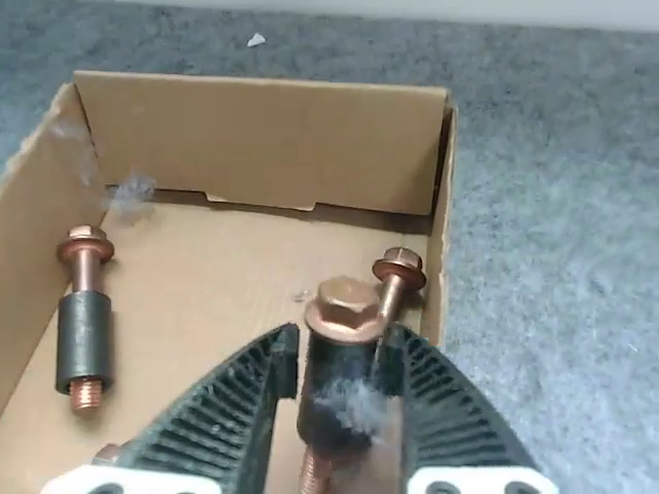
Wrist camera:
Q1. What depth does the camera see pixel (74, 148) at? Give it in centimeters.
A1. Estimated at 19 cm.

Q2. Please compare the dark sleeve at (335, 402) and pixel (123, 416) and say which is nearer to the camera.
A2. The dark sleeve at (335, 402), by the look of it.

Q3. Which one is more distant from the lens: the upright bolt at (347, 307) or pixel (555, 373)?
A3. I think pixel (555, 373).

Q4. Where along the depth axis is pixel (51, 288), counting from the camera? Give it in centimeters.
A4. Roughly 19 cm.

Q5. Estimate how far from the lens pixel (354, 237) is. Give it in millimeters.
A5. About 196 mm.

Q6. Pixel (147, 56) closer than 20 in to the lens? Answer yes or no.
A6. Yes.

